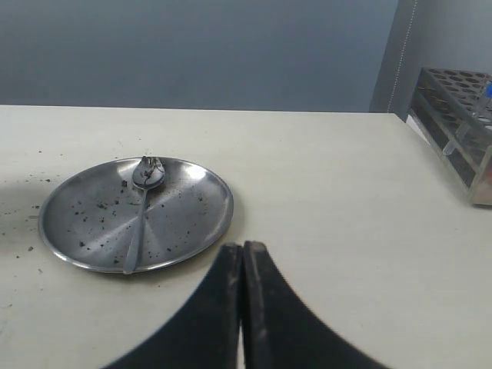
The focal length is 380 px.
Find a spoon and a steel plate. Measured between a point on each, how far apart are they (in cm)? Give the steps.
Spoon: pixel (142, 207), depth ≈ 42.6 cm
Steel plate: pixel (184, 215), depth ≈ 42.4 cm
Offset across the image ≈ 4.8 cm
Depth offset = 42.6 - 42.4 = 0.2 cm
Distance = √(offset across the image² + depth offset²) = √(4.8² + 0.2²) = 4.8 cm
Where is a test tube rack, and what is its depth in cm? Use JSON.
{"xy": [457, 131], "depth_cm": 53.6}
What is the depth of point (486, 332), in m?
0.332
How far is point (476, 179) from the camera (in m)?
0.473
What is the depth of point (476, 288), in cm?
37.3
